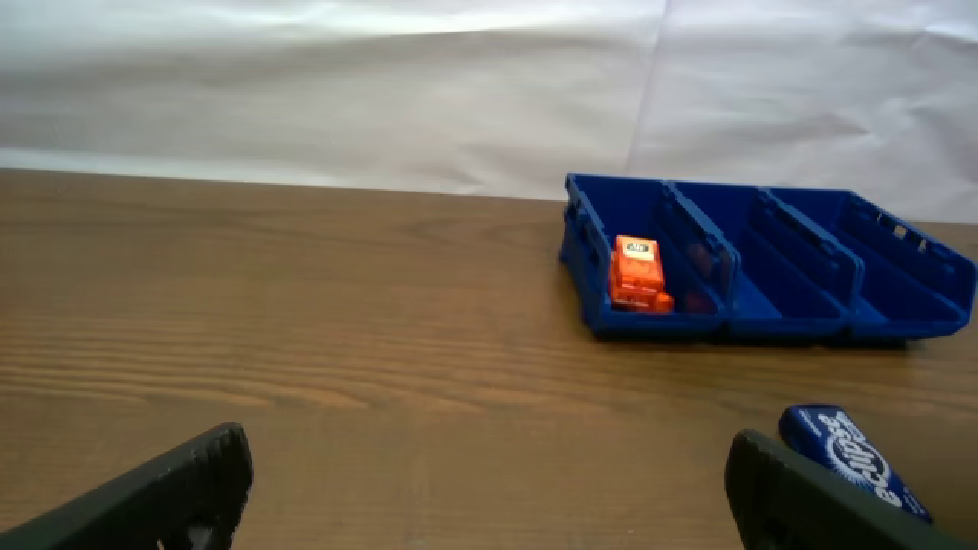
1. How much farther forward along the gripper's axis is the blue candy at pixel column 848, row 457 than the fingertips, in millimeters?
149
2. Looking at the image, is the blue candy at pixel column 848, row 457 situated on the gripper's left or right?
right
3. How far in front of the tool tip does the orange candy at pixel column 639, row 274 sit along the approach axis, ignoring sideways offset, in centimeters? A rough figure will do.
30
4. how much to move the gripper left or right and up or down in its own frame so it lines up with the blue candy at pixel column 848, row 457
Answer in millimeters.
205 to the right, 146 down
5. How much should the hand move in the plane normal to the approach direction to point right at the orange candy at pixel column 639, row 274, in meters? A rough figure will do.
0.11 to the right, 0.11 down
